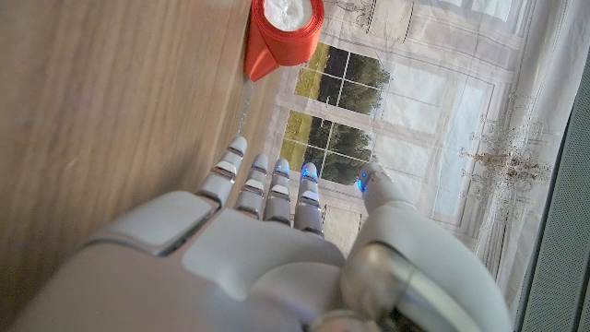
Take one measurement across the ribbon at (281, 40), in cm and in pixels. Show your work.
Real size ≈ 8.7 cm
Endpoints: (248, 40), (318, 40)
Size in pixels = 318 − 248 = 70 px
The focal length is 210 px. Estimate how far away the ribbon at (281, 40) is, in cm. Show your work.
Distance = focal length × real size ÷ size in pixels = 210 × 8.7 ÷ 70 = 26.1 cm
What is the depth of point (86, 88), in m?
0.09
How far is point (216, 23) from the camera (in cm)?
17.6
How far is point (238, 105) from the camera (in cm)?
28.3
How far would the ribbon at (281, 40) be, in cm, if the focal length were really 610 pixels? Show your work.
Distance = focal length × real size ÷ size in pixels = 610 × 8.7 ÷ 70 = 75.8 cm
